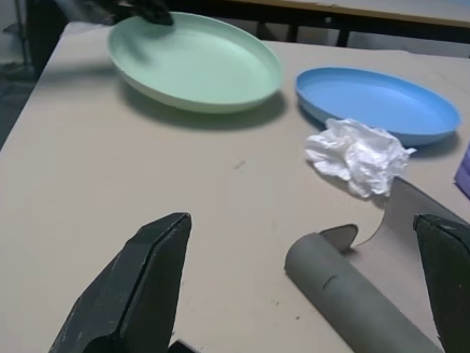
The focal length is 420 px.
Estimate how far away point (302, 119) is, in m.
0.46
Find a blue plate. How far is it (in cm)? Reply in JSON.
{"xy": [383, 100], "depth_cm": 52.7}
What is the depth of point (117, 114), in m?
0.40
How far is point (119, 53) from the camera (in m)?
0.44
